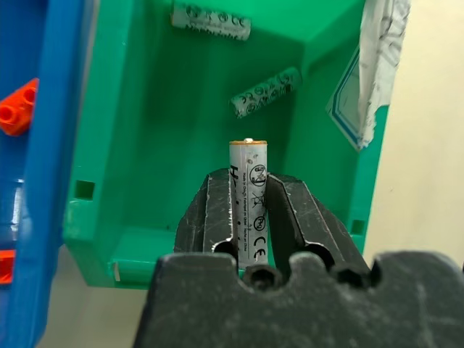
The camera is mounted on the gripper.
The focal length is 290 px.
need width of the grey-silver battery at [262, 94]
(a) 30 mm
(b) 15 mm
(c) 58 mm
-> (b) 15 mm
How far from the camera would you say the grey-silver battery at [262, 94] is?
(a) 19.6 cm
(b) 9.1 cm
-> (a) 19.6 cm
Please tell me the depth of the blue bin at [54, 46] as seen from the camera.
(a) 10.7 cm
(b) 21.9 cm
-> (a) 10.7 cm
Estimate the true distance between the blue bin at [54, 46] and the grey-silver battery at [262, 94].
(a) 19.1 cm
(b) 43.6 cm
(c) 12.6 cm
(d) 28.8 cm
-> (c) 12.6 cm
